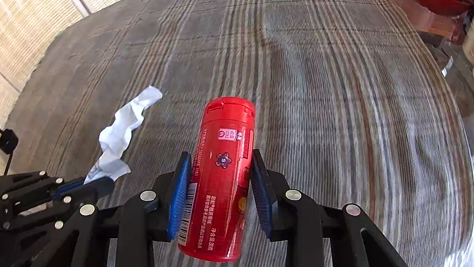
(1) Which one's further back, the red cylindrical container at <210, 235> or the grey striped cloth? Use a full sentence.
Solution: Comparing the red cylindrical container at <210, 235> with the grey striped cloth, the object at greater depth is the grey striped cloth.
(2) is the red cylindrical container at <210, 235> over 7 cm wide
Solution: No.
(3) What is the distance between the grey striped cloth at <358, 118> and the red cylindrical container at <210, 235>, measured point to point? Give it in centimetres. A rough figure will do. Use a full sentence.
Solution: The distance separating the grey striped cloth at <358, 118> and the red cylindrical container at <210, 235> is roughly 15 cm.
